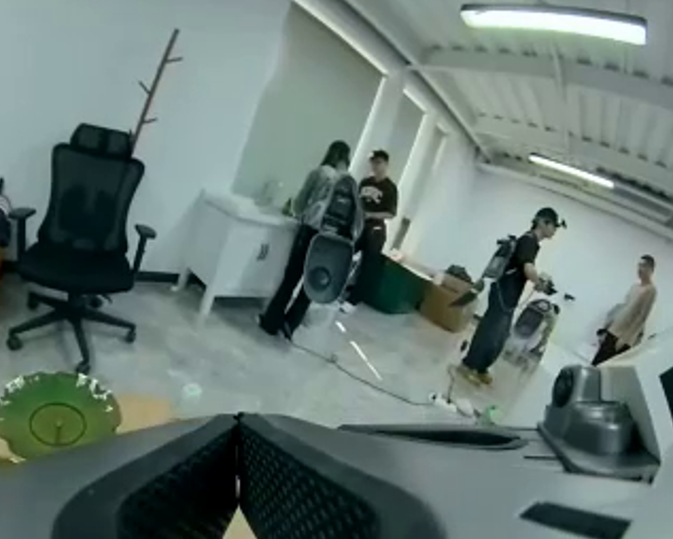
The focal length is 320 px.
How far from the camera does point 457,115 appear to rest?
170.72 inches

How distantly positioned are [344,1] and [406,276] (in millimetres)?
2876

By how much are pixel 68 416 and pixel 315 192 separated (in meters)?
1.989

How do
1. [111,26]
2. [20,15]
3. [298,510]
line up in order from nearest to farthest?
1. [298,510]
2. [20,15]
3. [111,26]

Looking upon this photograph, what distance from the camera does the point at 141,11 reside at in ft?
4.460

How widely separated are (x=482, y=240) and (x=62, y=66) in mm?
5840

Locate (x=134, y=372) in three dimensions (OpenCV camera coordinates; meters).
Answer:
(-0.936, 0.517, 1.303)

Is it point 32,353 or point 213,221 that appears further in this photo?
point 213,221

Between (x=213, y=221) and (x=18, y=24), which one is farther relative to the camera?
(x=213, y=221)

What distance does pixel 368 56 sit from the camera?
2983 millimetres

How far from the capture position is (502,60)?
2809 millimetres

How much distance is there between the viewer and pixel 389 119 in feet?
11.695

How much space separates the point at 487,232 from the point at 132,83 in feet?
17.753

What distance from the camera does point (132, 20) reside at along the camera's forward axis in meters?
1.349

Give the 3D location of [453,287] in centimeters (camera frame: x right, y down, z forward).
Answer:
(155.7, 24.1, 440.1)

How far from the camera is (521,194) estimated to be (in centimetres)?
515.5

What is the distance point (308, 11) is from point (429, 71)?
168.1 centimetres

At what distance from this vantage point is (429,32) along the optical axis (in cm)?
292.4

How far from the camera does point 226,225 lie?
199.7 centimetres

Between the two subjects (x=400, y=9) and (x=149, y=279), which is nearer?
(x=149, y=279)

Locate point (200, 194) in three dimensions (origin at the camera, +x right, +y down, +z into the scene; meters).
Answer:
(-0.977, -0.562, 2.174)

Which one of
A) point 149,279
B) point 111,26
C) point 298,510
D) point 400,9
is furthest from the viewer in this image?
point 400,9

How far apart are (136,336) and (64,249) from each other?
0.630 metres
